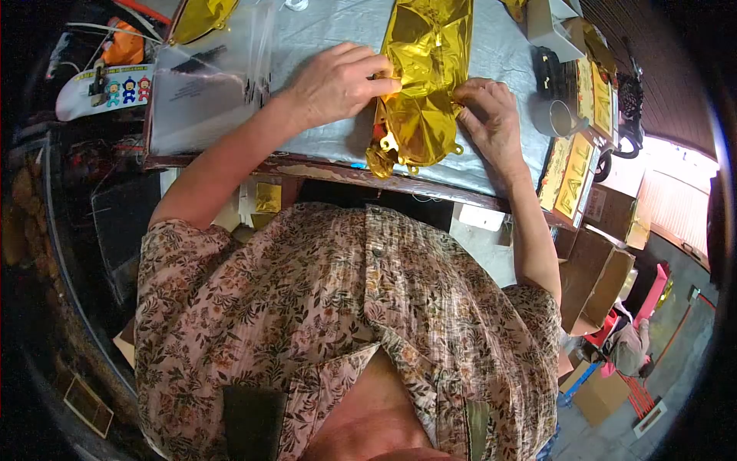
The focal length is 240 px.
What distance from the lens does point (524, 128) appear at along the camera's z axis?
30.6cm

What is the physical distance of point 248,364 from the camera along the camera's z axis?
0.148 meters

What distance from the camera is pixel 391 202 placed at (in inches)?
20.73

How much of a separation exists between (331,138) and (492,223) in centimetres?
93.4

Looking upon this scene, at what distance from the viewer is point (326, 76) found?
0.713ft

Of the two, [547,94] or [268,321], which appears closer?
[268,321]

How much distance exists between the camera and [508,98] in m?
0.244

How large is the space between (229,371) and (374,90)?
30.5 cm

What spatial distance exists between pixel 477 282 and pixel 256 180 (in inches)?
34.96

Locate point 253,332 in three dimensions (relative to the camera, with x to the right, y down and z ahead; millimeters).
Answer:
(-91, 85, 169)

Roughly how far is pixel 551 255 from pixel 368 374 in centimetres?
31.0

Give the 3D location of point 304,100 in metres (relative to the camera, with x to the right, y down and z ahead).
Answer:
(-0.067, -0.146, 0.235)

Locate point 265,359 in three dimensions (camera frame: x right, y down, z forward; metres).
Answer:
(-0.077, 0.101, 0.154)

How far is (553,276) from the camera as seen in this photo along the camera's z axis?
0.272 metres

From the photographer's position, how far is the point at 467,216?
3.114 feet

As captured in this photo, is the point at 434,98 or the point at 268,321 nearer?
the point at 268,321

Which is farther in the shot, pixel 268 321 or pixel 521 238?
pixel 521 238

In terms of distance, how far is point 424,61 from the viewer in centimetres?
26.7

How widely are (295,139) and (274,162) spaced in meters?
0.043

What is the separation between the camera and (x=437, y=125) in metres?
0.283

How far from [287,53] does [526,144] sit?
15.93 inches
